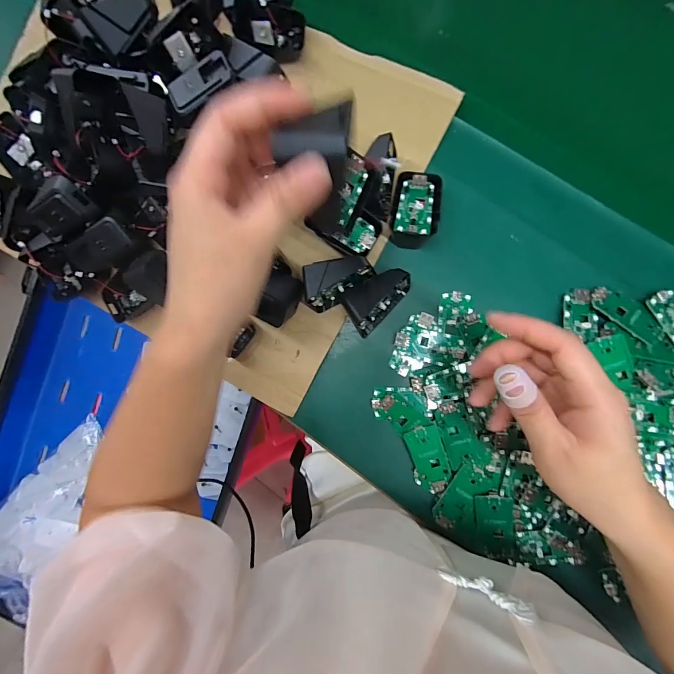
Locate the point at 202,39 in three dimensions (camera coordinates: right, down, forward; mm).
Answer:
(-130, -288, 332)

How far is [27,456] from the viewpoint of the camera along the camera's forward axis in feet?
2.244

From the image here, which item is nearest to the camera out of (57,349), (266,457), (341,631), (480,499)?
(341,631)

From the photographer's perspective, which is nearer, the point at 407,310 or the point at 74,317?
the point at 407,310

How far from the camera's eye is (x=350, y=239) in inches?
13.00

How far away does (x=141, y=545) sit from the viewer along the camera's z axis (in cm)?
21.0

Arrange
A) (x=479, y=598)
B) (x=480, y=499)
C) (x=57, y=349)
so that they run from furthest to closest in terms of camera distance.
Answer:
(x=57, y=349), (x=480, y=499), (x=479, y=598)

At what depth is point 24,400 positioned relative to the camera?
0.650 meters

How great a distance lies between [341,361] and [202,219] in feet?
0.692

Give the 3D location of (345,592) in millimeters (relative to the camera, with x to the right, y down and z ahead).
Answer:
(5, 154, 205)

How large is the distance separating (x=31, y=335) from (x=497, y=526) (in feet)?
2.590

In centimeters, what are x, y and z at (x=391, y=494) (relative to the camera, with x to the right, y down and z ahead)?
(5.4, 15.7, 33.9)

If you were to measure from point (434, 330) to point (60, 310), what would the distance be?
0.697m

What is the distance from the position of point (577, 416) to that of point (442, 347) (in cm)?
14.6

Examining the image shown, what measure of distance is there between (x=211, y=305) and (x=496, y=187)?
0.299 m

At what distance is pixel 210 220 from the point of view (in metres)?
0.168

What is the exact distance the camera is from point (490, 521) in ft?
1.035

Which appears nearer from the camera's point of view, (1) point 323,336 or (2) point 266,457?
(1) point 323,336

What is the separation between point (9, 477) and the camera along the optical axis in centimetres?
66.1

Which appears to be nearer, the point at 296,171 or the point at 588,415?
the point at 296,171

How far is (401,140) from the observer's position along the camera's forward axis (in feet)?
1.148

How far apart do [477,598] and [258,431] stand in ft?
2.490

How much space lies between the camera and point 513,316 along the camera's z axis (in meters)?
0.218
